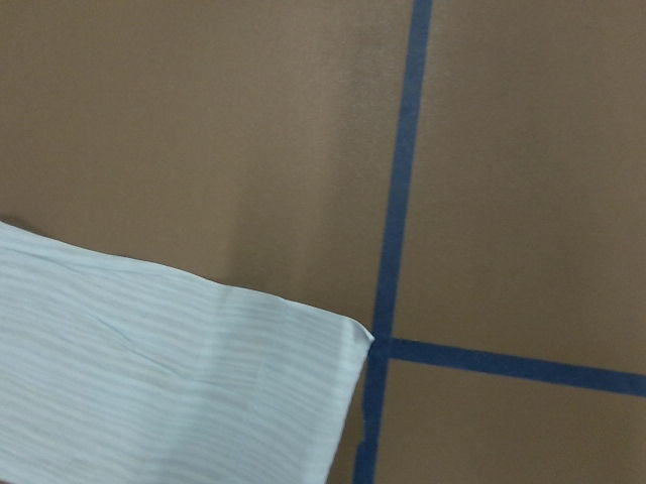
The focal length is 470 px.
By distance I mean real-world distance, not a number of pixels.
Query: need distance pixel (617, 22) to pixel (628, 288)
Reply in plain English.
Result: roughly 137 mm
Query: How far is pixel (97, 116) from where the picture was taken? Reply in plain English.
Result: Estimated at 249 mm.
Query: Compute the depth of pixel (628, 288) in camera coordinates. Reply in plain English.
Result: Roughly 223 mm.
